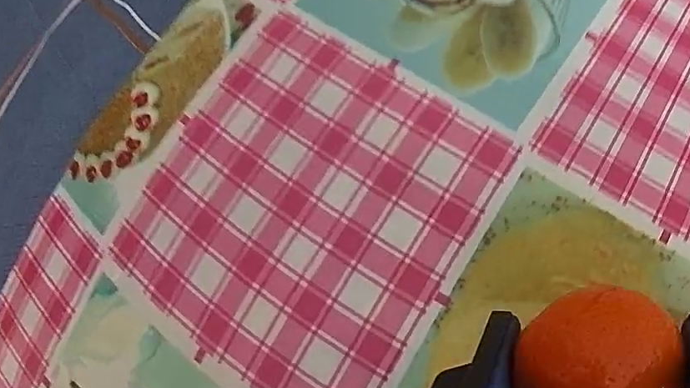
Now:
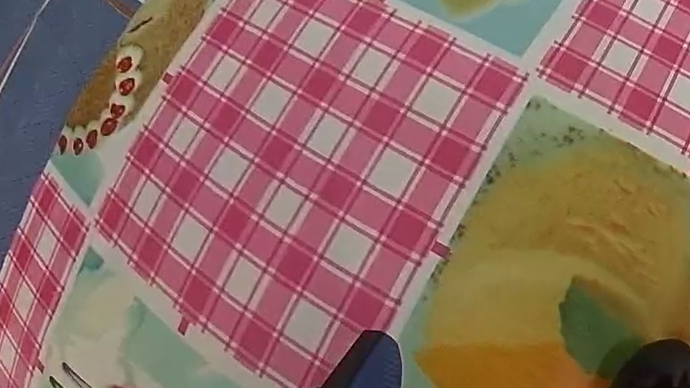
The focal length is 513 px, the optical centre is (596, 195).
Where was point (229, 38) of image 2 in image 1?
[246, 89]
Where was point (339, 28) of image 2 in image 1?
[353, 92]
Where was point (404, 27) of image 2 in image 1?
[412, 96]
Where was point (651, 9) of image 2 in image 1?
[630, 89]
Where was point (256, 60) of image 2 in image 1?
[273, 113]
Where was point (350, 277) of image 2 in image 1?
[361, 320]
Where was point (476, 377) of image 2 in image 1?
out of view
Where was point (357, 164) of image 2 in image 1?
[368, 220]
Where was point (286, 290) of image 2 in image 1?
[301, 329]
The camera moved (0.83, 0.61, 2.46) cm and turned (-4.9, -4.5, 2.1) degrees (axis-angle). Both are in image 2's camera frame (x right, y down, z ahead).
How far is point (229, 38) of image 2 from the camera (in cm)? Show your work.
Match in image 1: (246, 89)
Lens distortion: too large to triangulate
Estimated depth ≈ 14.5 cm
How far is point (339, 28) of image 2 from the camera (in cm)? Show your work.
Match in image 1: (353, 92)
Lens distortion: too large to triangulate
Estimated depth ≈ 15.4 cm
